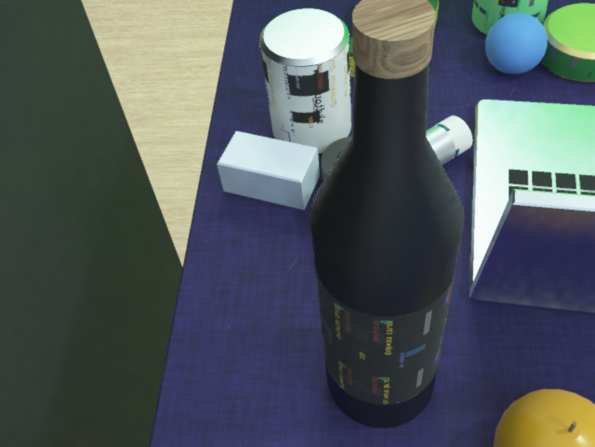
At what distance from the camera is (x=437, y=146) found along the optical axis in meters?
0.574

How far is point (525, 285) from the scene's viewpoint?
1.478 ft

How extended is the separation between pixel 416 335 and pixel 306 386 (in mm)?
144

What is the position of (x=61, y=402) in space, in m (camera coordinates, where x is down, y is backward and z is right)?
(0.203, -0.767, -0.267)

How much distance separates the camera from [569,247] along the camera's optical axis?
0.368 m

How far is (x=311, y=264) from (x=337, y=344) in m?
0.160

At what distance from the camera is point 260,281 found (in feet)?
1.772

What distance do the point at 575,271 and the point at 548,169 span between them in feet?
0.611

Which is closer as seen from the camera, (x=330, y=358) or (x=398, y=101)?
(x=398, y=101)

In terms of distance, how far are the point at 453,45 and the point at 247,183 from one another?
281 millimetres

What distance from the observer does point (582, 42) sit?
633 mm

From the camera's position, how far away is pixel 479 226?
1.776ft

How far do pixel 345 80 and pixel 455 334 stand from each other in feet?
0.748

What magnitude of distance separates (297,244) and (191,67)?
158.4 centimetres

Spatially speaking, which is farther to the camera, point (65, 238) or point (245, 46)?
point (65, 238)

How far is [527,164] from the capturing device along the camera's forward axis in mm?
577

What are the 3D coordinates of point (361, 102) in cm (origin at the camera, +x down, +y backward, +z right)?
(-4.8, -26.8, 2.5)

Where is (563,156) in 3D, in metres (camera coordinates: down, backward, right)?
(-0.057, -0.579, 0.228)

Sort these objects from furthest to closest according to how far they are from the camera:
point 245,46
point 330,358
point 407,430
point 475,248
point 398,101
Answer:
point 245,46, point 475,248, point 407,430, point 330,358, point 398,101

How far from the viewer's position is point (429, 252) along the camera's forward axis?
0.311 meters

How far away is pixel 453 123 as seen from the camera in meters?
0.585

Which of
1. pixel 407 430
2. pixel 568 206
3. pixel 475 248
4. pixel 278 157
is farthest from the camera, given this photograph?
pixel 278 157

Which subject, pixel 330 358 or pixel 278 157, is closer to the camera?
pixel 330 358
